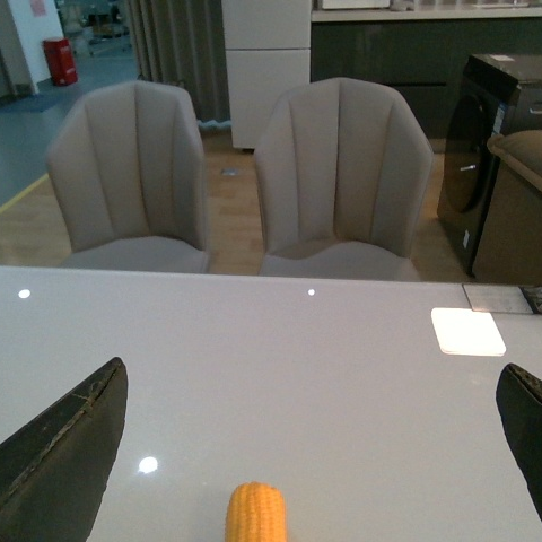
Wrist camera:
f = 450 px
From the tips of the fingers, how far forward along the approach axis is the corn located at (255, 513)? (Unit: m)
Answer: 0.138 m
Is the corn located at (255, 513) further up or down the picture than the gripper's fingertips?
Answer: down
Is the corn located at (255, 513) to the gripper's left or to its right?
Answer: left
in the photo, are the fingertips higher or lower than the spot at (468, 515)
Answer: higher
